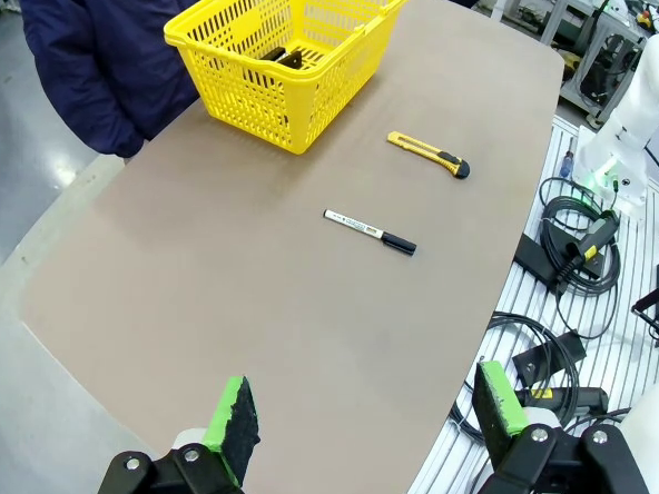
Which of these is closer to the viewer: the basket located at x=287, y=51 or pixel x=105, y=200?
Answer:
pixel x=105, y=200
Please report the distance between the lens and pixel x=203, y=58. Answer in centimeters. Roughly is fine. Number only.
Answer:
50
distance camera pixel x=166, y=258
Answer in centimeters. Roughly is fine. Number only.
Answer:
52
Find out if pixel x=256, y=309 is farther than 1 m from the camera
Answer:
No
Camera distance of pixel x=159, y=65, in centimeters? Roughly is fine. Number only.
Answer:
68
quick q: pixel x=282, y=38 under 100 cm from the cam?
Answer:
Yes
